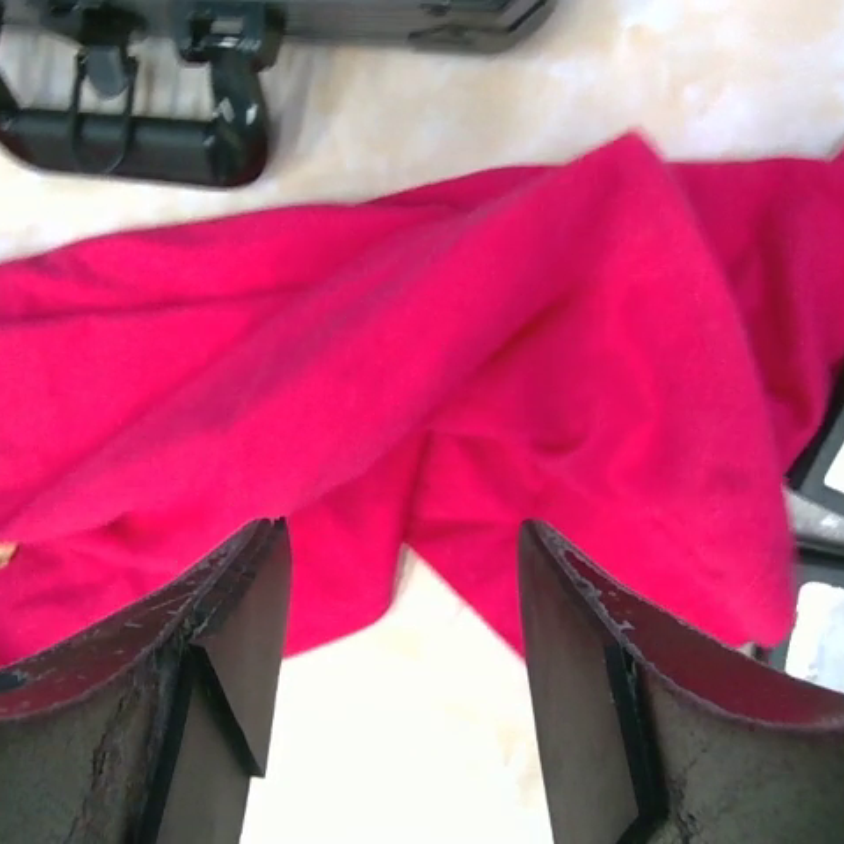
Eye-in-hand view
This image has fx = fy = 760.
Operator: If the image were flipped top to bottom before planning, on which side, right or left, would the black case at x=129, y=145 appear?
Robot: left
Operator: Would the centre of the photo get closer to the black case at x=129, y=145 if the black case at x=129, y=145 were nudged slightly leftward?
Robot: no
